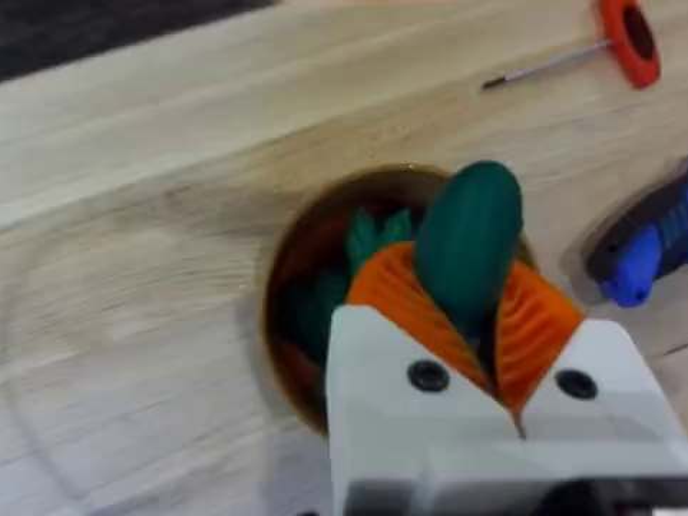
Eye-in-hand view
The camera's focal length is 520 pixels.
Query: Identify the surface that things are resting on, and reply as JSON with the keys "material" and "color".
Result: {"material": "wood or wood-look", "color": "light tan"}
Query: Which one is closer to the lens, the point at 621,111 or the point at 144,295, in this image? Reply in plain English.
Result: It looks like the point at 144,295 is nearer.
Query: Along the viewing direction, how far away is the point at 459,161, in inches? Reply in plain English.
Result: About 14.2 inches from the camera.
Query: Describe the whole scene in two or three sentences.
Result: A white gripper with orange ridged finger pads holds a dark green, rounded object above a round brown container that has more green items inside. The container sits on a pale wooden surface. To the right are a small screwdriver with a red-orange handle and part of a dark tool with a blue piece.
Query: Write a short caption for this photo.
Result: Gripper holding a green object over a round container
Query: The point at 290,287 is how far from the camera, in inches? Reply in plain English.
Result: I'd say 11.8 inches.
